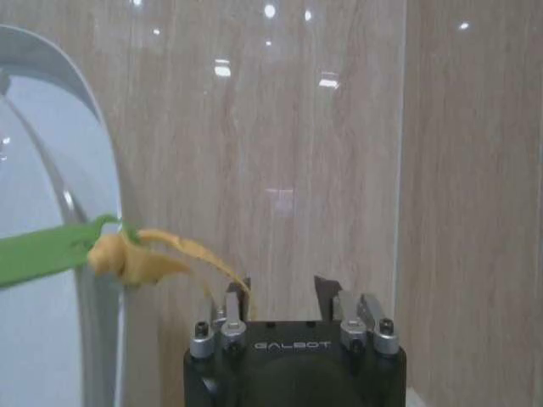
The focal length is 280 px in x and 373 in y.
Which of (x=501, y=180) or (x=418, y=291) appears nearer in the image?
(x=501, y=180)

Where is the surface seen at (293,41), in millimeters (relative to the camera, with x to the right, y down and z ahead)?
(35, -223, 494)

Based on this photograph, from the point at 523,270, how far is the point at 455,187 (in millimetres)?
133

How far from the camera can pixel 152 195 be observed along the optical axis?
1.551ft

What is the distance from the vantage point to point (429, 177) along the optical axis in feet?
1.485

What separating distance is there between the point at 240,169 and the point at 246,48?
0.538ft

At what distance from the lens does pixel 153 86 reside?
48.2 centimetres

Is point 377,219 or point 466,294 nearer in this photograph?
point 466,294

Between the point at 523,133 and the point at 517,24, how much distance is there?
9.7 centimetres

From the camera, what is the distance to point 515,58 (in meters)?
0.307

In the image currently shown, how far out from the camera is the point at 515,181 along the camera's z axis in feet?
0.982

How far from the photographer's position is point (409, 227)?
46.6cm

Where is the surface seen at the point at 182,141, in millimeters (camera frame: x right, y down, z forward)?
(-158, -86, 478)

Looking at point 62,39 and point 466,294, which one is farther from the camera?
point 62,39

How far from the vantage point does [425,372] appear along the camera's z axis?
41.8cm

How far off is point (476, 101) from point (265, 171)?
1.031ft

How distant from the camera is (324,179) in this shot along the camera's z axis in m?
0.478

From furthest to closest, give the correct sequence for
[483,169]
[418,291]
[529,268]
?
[418,291], [483,169], [529,268]

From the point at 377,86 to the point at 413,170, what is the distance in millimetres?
129

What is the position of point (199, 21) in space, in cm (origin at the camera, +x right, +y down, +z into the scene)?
(-13.3, -25.0, 49.0)

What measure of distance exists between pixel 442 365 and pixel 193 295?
1.302 ft

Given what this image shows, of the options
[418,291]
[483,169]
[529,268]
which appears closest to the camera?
[529,268]

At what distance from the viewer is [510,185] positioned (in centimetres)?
30.5
